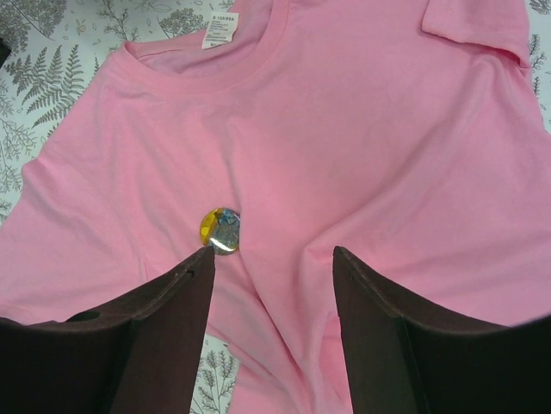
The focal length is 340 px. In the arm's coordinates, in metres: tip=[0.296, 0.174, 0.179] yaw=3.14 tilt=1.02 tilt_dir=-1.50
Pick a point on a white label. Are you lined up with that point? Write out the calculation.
White label: pixel (222, 25)
Where the gripper would land, going straight down: (295, 256)
Error right in the picture ≈ -0.072 m
Error up in the picture ≈ 0.230 m
Picture right, in the arm's axes = (cos(yaw), sin(yaw)) = (cos(3.14), sin(3.14)) = (-1.000, 0.002)
Picture up, in the arm's axes = (-sin(yaw), cos(yaw)) = (-0.002, -1.000)
Move = error right × picture right + error up × picture up = -0.072 × (-1.000, 0.002) + 0.230 × (-0.002, -1.000) = (0.072, -0.230) m
Goal = tip + move = (0.296, 0.174) + (0.072, -0.230) = (0.368, -0.056) m
Length of the move = √(0.072² + (-0.230)²) = 0.241 m
Lined up (within 0.02 m)? 0.241 ≥ 0.02, so no
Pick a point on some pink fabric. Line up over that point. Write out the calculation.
Pink fabric: pixel (372, 127)
Where the gripper would land, going straight down: (295, 256)
Error right in the picture ≈ 0.071 m
Error up in the picture ≈ 0.118 m
Picture right, in the arm's axes = (cos(yaw), sin(yaw)) = (cos(3.14), sin(3.14)) = (-1.000, 0.002)
Picture up, in the arm's axes = (-sin(yaw), cos(yaw)) = (-0.002, -1.000)
Move = error right × picture right + error up × picture up = 0.071 × (-1.000, 0.002) + 0.118 × (-0.002, -1.000) = (-0.071, -0.118) m
Goal = tip + move = (0.296, 0.174) + (-0.071, -0.118) = (0.225, 0.056) m
Length of the move = √((-0.071)² + (-0.118)²) = 0.138 m
Lined up already (within 0.02 m)? 0.138 ≥ 0.02, so no
